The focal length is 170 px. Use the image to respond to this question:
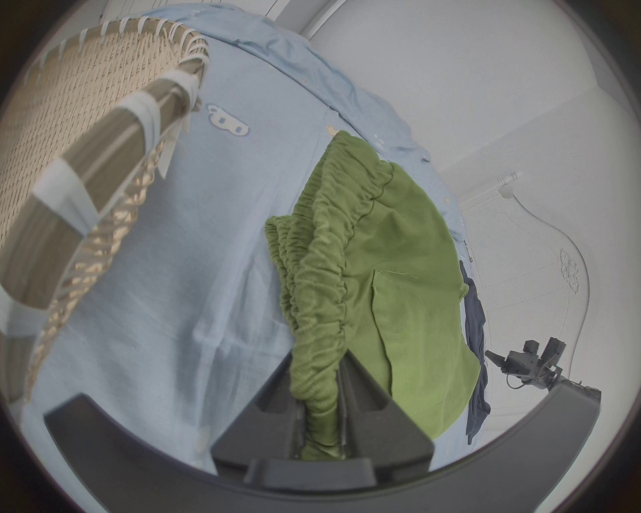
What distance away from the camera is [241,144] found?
133 mm

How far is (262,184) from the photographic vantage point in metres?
0.133

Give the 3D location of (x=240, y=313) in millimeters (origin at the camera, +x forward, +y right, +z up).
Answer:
(92, -46, -33)

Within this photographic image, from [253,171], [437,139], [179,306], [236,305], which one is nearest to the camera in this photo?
[179,306]

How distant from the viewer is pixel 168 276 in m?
0.073

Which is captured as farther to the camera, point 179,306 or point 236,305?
point 236,305

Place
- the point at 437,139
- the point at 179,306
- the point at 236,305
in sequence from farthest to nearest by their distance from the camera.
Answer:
1. the point at 437,139
2. the point at 236,305
3. the point at 179,306

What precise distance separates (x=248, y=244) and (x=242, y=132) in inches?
4.72

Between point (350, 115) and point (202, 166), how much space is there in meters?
0.376

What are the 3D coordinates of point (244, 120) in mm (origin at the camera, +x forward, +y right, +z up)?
(145, -80, 145)

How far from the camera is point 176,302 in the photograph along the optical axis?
72 mm

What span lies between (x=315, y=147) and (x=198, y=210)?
6.85 inches

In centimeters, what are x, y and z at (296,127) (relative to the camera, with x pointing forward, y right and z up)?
(19.6, -3.2, 17.3)

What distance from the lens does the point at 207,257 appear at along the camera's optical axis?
0.090m

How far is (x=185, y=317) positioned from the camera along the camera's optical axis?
73mm

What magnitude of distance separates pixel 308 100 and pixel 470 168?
5.148 ft

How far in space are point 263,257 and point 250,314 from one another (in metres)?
0.039

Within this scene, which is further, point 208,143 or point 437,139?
point 437,139

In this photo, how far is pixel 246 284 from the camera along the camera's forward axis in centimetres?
10.0

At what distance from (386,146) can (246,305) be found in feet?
1.523

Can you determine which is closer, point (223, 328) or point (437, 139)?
point (223, 328)

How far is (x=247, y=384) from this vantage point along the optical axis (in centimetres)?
7.9

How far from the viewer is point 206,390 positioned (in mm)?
65
